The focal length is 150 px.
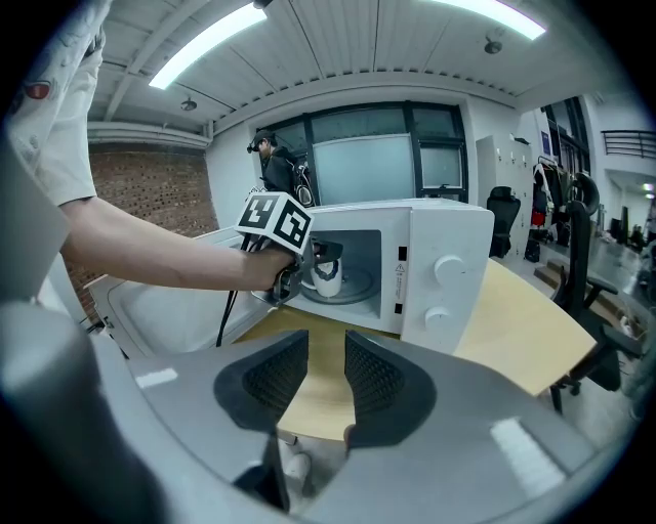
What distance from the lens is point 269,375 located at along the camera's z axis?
0.066m

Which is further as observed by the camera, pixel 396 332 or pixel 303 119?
pixel 303 119

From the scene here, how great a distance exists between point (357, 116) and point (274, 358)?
3010 millimetres

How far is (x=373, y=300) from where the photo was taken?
34.1cm

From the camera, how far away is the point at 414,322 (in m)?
0.212

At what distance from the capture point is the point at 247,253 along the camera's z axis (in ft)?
0.641

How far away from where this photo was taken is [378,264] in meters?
0.497

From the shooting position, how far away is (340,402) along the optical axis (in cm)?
18.3

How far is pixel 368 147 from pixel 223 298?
8.784 feet

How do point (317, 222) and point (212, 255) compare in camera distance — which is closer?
point (212, 255)

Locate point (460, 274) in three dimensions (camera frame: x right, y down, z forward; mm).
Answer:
(155, 19, 149)

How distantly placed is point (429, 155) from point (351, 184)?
52.50 inches

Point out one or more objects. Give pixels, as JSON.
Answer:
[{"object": "glass turntable", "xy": [343, 294]}, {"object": "open door", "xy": [175, 302]}]

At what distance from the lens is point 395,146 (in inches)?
77.45

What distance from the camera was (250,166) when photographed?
7.514ft

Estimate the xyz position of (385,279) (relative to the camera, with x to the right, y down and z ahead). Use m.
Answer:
(0.094, 0.035, 0.245)

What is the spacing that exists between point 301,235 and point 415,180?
255.8cm
